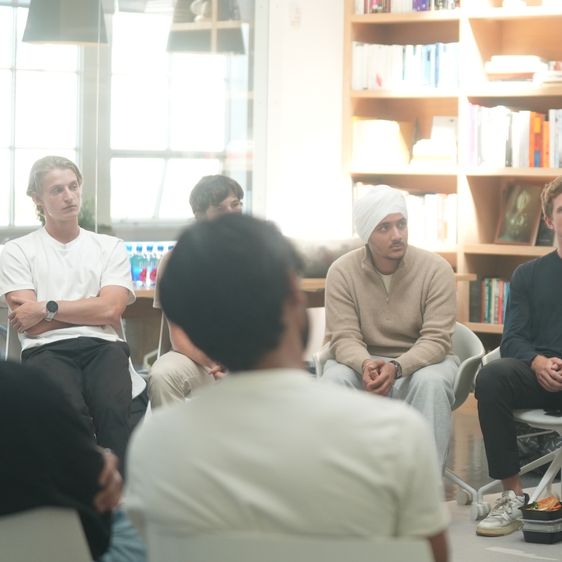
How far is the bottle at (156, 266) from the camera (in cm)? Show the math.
Opposite edges: (159, 245), (149, 287)
Actual span ≈ 21.2 cm
Span in pixels = √((159 - 149)² + (287 - 245)²) = 43 px
Focal length ≈ 2100 px
Distance from the camera = focal length × actual span / span in pixels = 2100 × 21.2 / 43 = 1035.3 cm
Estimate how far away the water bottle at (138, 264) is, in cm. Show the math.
Opposite edges: (136, 244), (140, 288)
Actual span ≈ 21.2 cm
Span in pixels = √((140 - 136)² + (288 - 244)²) = 44 px
Distance from the camera = focal length × actual span / span in pixels = 2100 × 21.2 / 44 = 1011.8 cm
